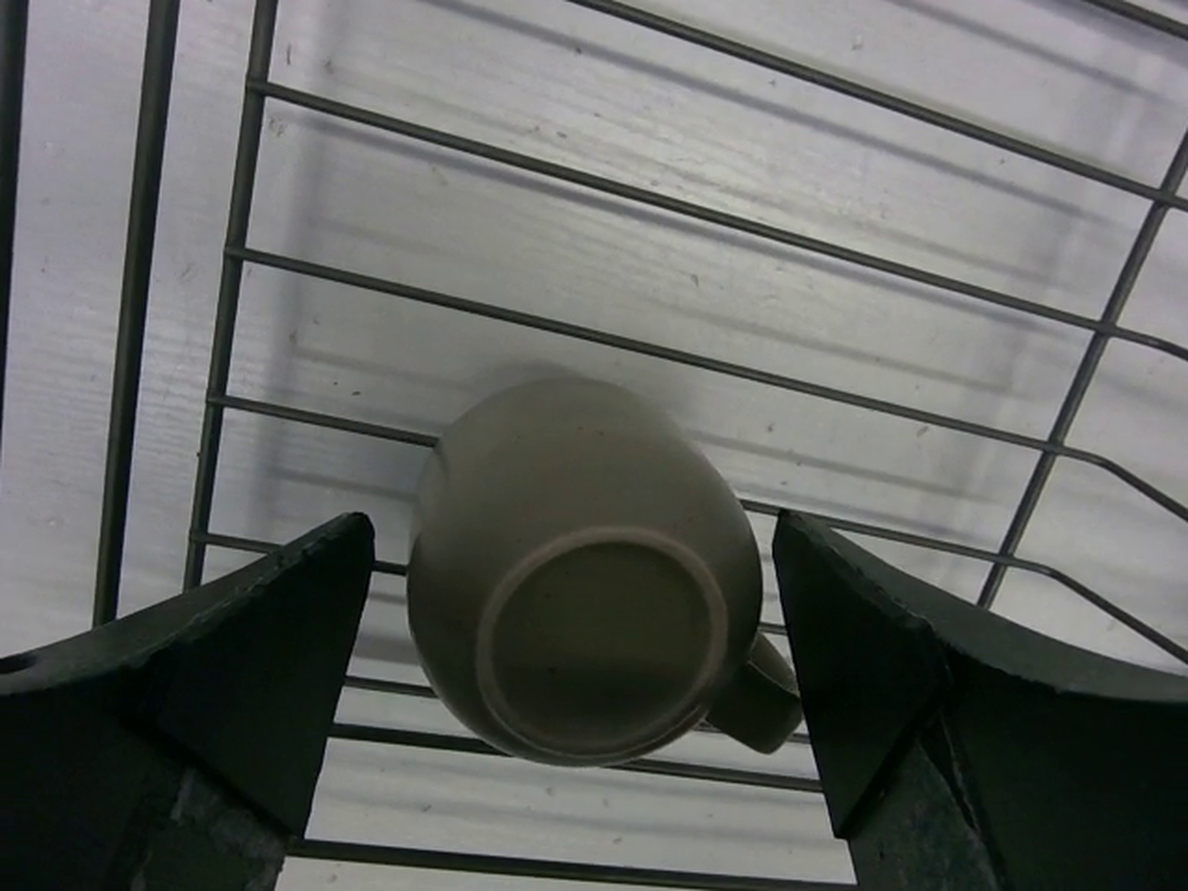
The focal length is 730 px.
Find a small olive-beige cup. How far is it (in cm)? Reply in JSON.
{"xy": [585, 639], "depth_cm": 11.0}
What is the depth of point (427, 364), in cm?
17.2
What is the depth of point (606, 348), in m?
0.177
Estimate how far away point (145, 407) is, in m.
0.165
